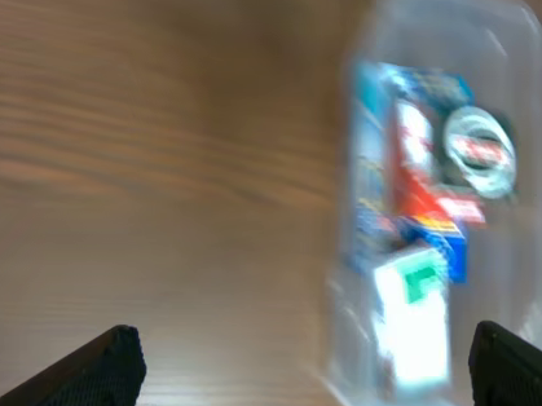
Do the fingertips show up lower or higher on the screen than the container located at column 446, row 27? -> lower
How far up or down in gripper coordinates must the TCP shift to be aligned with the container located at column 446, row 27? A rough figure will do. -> 2 inches up
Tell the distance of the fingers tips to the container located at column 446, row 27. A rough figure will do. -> about 11 inches
